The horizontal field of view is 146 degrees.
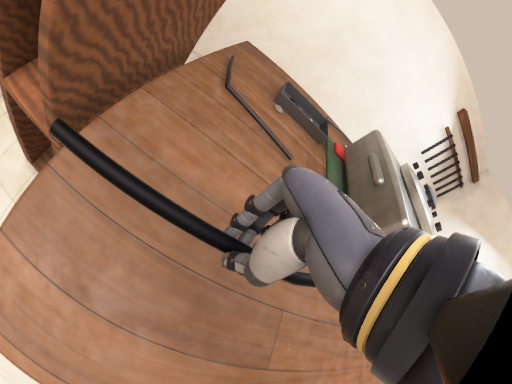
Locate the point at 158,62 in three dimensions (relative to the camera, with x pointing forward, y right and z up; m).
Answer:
(0.562, -0.352, 0.468)

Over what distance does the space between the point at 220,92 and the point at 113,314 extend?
56.2 cm

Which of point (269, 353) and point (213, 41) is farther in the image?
point (213, 41)

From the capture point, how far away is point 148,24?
33.7 cm

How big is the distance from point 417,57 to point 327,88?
3.627ft

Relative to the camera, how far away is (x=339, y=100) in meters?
1.926

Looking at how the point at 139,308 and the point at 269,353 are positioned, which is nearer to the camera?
the point at 139,308

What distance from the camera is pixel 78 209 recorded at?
0.207m

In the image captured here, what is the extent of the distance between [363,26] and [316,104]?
4.237 ft

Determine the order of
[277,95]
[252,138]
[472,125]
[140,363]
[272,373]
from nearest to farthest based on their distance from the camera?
1. [140,363]
2. [272,373]
3. [252,138]
4. [277,95]
5. [472,125]

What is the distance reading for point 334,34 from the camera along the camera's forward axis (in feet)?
4.641

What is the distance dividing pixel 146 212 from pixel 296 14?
2114mm

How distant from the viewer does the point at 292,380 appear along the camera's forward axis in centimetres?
28.5

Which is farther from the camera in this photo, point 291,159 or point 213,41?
point 213,41

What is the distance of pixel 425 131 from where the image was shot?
176.4 cm

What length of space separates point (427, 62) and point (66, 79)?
2612 millimetres

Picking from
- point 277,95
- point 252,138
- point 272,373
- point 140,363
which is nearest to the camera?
point 140,363

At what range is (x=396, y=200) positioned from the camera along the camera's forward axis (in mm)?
471

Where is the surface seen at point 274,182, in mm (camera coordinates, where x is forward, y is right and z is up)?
(149, 14, 7)

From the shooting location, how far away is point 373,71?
1554mm

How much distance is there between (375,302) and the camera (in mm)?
50

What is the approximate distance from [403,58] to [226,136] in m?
2.152

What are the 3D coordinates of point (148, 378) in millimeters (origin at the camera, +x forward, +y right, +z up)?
(164, -150, -260)
